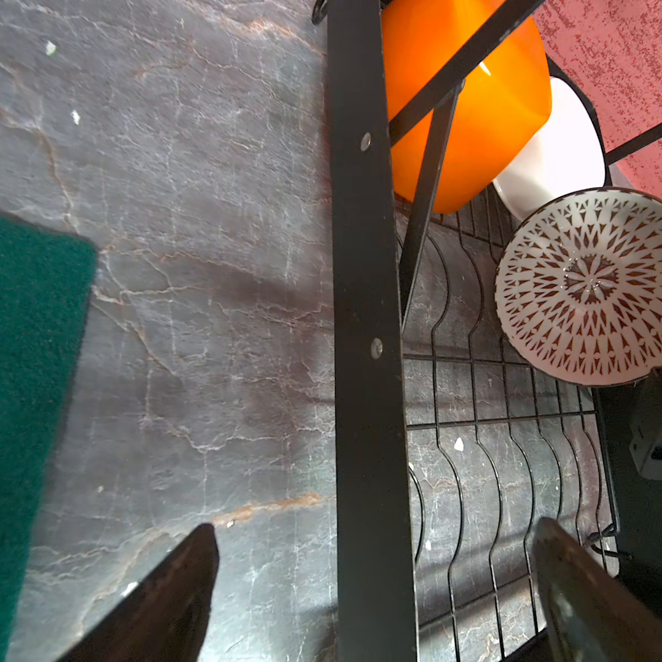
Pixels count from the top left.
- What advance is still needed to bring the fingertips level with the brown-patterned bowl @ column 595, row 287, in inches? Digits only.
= 6.8
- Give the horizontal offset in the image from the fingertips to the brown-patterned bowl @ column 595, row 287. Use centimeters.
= 15.2 right
